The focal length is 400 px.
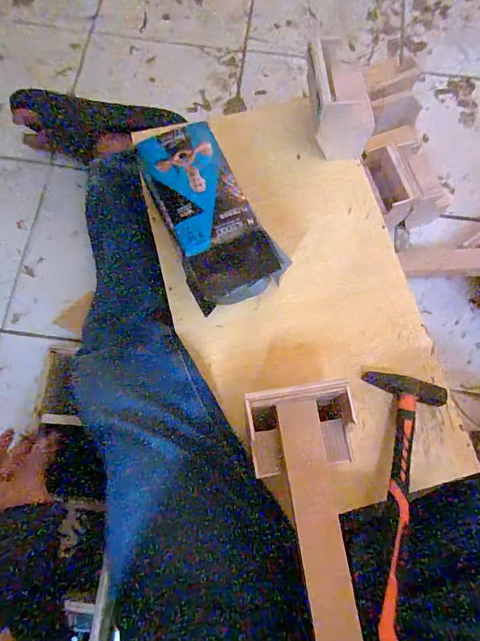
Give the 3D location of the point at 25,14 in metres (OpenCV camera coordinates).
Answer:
(-0.418, -0.596, 0.785)

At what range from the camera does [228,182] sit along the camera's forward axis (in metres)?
0.46

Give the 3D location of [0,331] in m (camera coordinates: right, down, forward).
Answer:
(-0.365, 0.017, 0.614)

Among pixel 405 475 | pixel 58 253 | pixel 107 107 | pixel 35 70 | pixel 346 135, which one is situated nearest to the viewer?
pixel 405 475

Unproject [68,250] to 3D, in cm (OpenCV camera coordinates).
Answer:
(-28.9, -11.9, 67.8)

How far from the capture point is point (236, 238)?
44.2 cm

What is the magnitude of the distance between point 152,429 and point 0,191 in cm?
51.7

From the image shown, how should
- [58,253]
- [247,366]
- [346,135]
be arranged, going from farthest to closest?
[58,253]
[346,135]
[247,366]

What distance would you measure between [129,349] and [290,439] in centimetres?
22.2

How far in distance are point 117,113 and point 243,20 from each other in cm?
40.1

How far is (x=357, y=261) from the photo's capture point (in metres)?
0.52

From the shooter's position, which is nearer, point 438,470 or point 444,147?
point 438,470

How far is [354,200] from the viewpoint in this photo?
1.764 ft

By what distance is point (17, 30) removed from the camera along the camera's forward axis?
2.549 ft

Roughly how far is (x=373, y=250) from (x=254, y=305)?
17.2cm

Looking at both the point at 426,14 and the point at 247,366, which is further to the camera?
the point at 426,14

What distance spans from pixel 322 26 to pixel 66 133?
54.5 cm

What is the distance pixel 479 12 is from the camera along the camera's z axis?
79.1 centimetres

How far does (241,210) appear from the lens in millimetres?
454

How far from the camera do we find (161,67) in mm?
765

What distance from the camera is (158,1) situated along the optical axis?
788 millimetres

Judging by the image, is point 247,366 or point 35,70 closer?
point 247,366

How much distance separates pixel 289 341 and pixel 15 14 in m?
0.85
